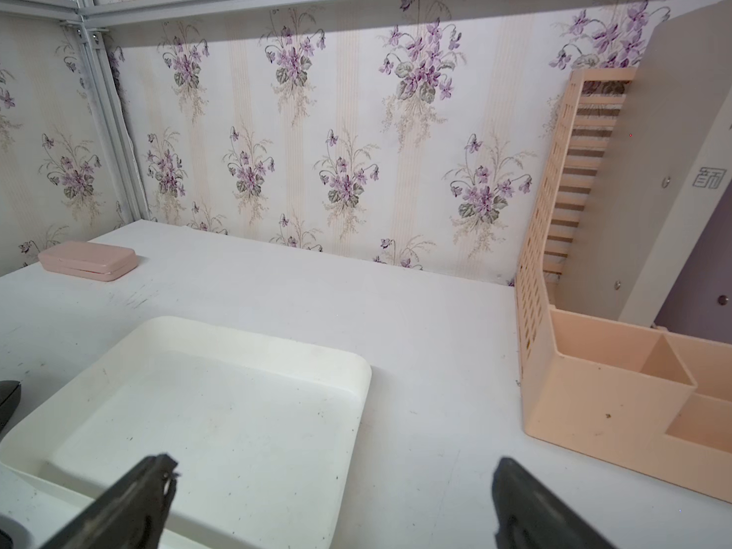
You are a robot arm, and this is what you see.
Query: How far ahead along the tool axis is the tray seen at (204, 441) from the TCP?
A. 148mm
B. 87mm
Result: A.
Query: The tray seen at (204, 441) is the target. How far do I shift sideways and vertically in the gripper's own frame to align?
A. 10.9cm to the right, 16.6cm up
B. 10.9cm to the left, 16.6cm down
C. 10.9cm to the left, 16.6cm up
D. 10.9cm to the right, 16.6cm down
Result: B.
